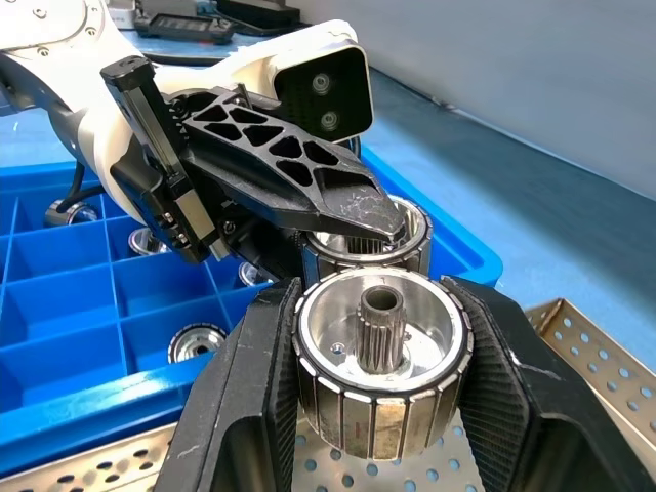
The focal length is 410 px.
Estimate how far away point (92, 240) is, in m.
0.285
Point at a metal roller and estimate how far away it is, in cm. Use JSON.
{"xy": [383, 338], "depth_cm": 7.2}
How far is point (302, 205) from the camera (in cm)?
9.6
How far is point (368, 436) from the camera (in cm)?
7.3
